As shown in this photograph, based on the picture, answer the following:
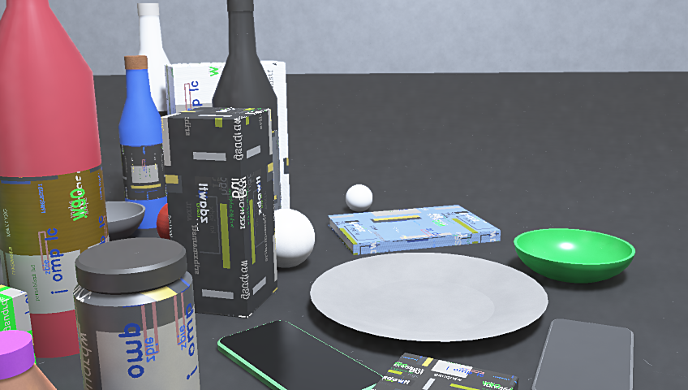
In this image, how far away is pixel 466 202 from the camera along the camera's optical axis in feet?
3.497

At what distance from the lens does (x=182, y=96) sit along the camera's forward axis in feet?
3.032

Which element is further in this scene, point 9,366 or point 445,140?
point 445,140

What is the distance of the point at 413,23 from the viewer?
12.462ft

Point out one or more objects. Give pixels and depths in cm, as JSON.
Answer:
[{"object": "phone", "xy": [294, 360], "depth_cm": 55.4}, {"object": "book", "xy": [410, 229], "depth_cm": 88.2}]

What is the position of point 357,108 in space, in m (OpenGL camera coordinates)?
(0.044, 0.284, -2.274)

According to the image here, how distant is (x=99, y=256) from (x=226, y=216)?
0.758 feet

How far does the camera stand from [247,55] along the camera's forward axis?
0.782 metres

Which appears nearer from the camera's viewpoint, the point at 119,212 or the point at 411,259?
the point at 411,259

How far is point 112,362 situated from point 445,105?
80.15 inches

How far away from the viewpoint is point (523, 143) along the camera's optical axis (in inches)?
62.21

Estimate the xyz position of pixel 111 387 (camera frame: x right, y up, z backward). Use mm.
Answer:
(-133, -110, -397)

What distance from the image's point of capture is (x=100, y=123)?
2.004 meters

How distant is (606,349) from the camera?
0.566 m

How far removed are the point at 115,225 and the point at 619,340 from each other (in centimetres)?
58.6

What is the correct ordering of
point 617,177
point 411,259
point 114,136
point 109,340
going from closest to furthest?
point 109,340
point 411,259
point 617,177
point 114,136

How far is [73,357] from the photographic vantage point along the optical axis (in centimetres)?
58.3

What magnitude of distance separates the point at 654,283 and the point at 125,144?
67.0cm
